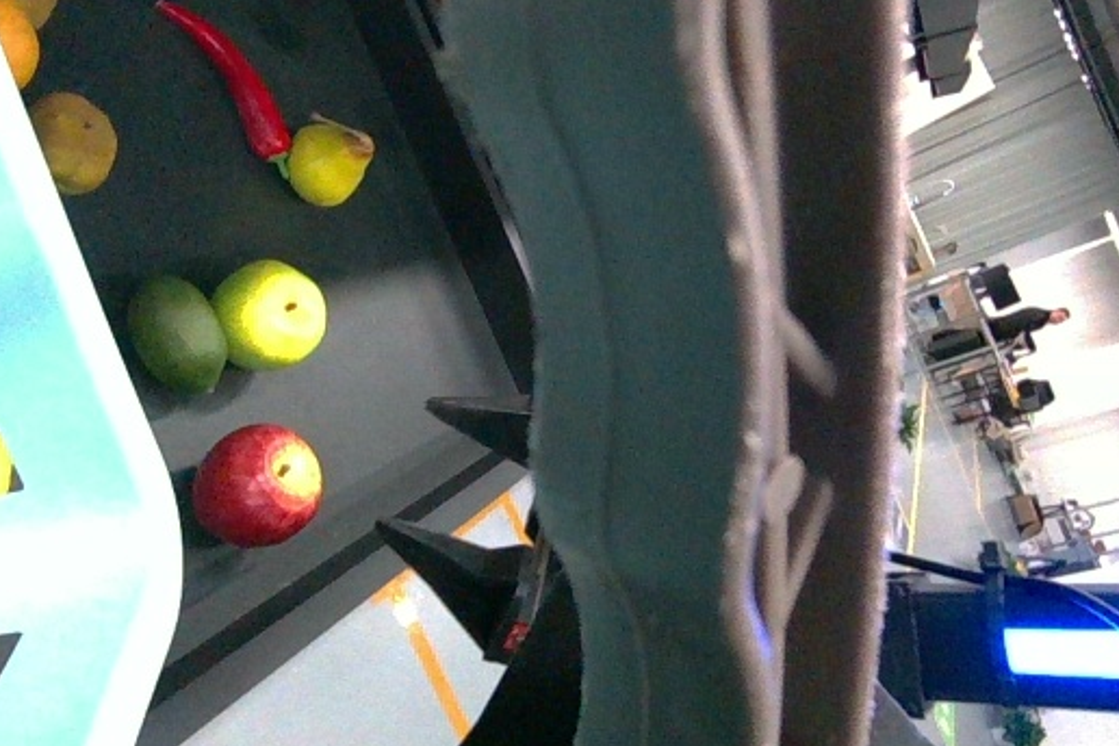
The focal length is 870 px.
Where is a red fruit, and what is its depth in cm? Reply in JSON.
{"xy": [259, 484], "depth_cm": 54.8}
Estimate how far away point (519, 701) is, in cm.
7.0
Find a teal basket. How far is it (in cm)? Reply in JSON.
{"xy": [31, 577], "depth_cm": 22.0}
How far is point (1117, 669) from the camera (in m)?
0.332
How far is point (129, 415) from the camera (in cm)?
21.6
